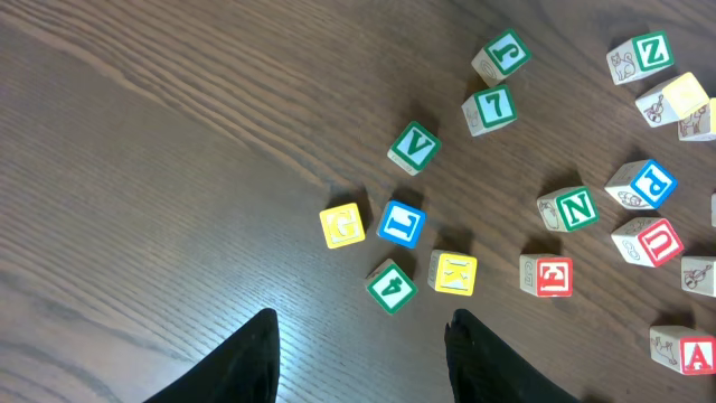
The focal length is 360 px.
### Tell me the distance between the spot at (369, 177) and the spot at (682, 53). Answer in cm.
30.7cm.

### Looking at this photo, is the spot at (449, 124) farther from the camera than the spot at (210, 367)? Yes or no?
Yes.

### How far does the camera sit from the spot at (439, 288)? Answer in cm.
28.5cm.

